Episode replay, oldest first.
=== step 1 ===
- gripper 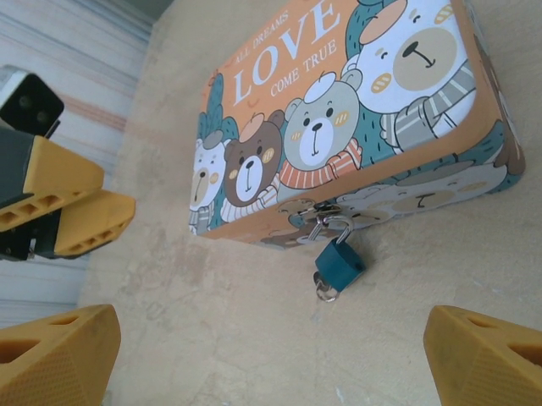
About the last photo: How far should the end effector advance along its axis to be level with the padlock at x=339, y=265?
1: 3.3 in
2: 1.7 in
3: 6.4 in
1
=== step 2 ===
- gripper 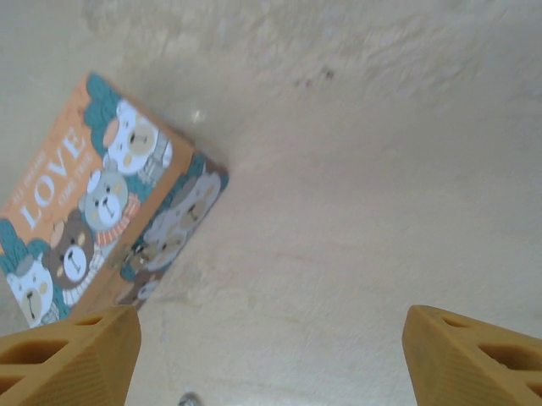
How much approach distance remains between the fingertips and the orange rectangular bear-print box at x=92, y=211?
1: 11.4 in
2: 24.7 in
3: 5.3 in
3
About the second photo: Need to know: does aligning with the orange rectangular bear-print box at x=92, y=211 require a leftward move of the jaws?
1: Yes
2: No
1
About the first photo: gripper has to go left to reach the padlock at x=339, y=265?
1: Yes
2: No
2
